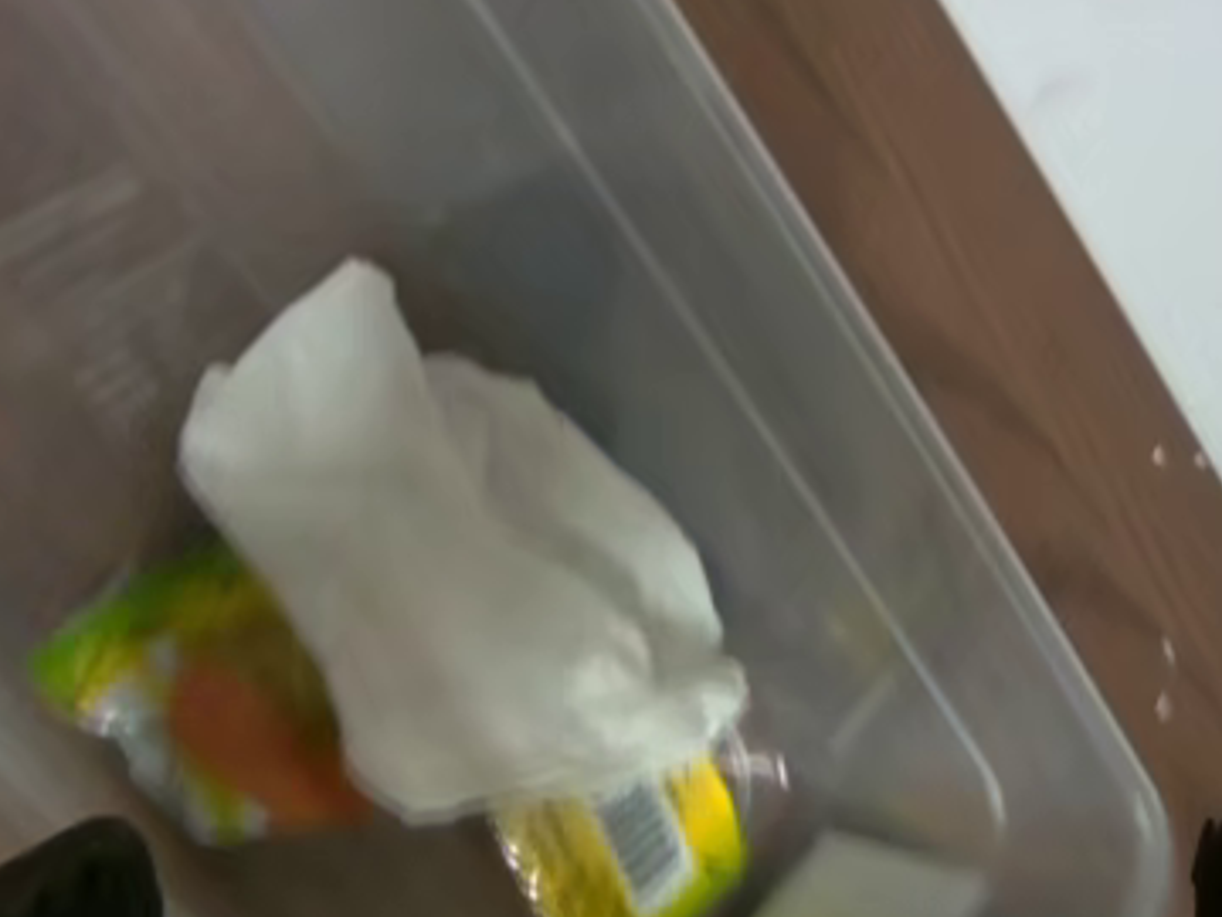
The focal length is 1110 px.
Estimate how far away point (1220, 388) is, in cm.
39.0
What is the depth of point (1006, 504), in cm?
34.6
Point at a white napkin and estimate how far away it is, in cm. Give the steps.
Location: (480, 568)
Edges: (312, 293), (600, 793)
Size in the image = sqrt((600 - 312)^2 + (793 - 293)^2) = 577 px
Real size ≈ 10.9 cm
Depth = focal length * real size / size in the image = 1110 * 10.9 / 577 = 21.0 cm
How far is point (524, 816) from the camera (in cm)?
21.2
